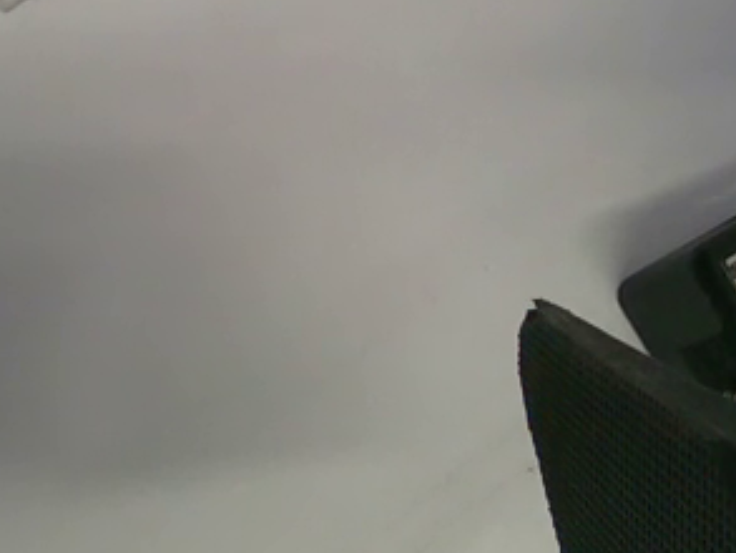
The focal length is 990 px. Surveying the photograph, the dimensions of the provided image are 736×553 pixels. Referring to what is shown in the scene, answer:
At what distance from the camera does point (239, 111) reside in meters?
0.262

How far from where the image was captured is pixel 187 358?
0.241 metres

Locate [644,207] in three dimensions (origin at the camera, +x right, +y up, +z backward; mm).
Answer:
(79, 21, -297)

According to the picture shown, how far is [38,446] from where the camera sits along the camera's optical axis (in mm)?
224

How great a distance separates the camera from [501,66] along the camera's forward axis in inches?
11.57

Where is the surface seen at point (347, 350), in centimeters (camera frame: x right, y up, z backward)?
(-0.6, -1.9, -25.6)

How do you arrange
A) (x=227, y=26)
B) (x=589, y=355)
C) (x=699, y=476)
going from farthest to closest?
(x=227, y=26)
(x=589, y=355)
(x=699, y=476)

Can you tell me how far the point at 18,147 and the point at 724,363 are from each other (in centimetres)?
19.0

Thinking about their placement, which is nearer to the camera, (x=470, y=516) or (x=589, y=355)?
(x=589, y=355)

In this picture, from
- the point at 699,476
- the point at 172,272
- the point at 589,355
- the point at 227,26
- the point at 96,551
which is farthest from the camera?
the point at 227,26

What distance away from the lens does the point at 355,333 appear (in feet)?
0.845

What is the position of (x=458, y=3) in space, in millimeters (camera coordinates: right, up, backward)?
(27, 82, -294)

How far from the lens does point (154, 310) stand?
24.1 centimetres

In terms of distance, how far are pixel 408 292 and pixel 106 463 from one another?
0.294 feet

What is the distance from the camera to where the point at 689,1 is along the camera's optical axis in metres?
0.324

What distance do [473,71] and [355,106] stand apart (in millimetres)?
40

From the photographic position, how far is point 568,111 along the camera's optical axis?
0.298 metres

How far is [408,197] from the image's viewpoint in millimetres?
273

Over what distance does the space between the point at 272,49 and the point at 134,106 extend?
0.142ft

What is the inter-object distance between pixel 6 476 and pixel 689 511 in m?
0.167

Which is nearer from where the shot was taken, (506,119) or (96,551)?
(96,551)

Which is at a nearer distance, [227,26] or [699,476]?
[699,476]

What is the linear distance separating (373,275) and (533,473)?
65mm
